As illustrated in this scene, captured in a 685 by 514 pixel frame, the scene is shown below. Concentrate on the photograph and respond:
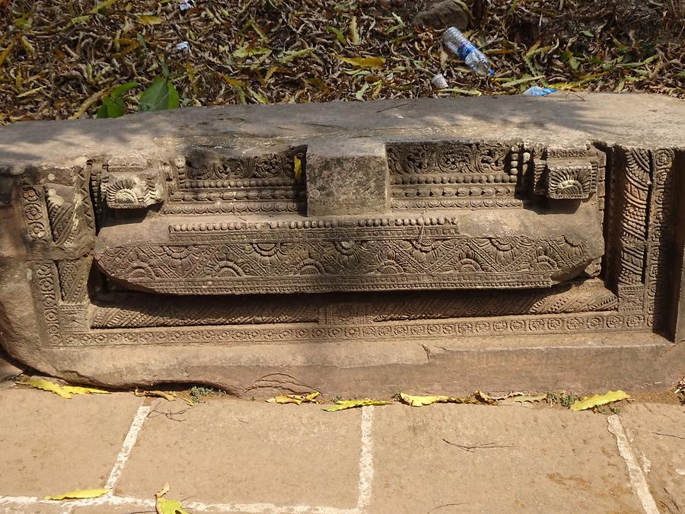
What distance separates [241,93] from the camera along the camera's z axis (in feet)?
18.4

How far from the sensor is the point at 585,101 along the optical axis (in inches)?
164

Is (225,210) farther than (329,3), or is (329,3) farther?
(329,3)

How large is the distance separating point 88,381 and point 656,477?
2558 millimetres

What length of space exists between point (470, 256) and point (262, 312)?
3.31 feet

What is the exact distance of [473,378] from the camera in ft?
11.9

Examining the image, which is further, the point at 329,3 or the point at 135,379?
the point at 329,3

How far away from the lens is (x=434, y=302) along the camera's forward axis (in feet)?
11.8

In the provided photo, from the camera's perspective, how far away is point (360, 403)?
3.60 m

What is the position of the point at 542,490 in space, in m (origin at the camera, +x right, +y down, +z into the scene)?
(0.78, 0.91, 3.03)

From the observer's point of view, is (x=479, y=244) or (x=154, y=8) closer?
(x=479, y=244)

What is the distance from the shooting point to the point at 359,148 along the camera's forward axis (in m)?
3.38

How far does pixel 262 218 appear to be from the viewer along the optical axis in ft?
11.3

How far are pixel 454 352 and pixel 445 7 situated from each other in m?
3.27

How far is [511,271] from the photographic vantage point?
338 centimetres

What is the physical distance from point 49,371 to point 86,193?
36.1 inches

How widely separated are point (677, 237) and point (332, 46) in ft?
10.8

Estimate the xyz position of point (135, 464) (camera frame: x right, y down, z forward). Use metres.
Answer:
(-0.87, 0.87, 3.26)

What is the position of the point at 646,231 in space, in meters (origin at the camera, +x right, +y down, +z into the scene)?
(1.34, -0.11, 3.44)

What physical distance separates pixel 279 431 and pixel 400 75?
10.3 feet

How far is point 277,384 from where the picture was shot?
144 inches
